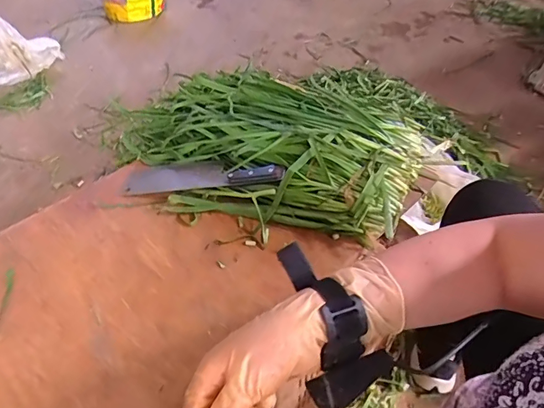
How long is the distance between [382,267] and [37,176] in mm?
1307

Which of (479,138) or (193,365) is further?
(479,138)

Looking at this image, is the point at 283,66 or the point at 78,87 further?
the point at 283,66

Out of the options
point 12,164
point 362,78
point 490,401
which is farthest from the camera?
point 362,78

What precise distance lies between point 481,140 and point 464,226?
1.26 m

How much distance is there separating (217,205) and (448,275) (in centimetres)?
39.6

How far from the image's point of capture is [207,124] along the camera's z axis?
0.70 metres

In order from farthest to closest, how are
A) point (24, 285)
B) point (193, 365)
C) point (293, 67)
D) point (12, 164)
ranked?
1. point (293, 67)
2. point (12, 164)
3. point (24, 285)
4. point (193, 365)

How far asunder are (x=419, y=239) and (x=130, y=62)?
6.685 feet

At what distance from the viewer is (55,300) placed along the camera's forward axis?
53.7cm

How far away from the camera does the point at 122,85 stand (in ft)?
6.41

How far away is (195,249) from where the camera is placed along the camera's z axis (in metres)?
0.60

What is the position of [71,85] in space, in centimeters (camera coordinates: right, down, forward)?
(-87.8, -51.8, 178.2)

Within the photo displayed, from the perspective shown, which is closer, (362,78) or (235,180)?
(235,180)

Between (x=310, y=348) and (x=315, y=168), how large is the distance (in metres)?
0.35

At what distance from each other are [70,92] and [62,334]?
1521 millimetres

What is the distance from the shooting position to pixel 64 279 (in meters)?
0.56

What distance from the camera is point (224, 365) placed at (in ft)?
1.02

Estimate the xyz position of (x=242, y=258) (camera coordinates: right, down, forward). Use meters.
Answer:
(-0.042, 0.078, 0.591)

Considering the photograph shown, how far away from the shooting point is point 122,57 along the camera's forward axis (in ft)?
6.84

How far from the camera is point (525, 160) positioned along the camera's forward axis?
1399 mm

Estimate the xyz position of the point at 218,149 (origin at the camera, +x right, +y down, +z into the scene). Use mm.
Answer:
(-92, -93, 702)

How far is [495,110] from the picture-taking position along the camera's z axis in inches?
68.15
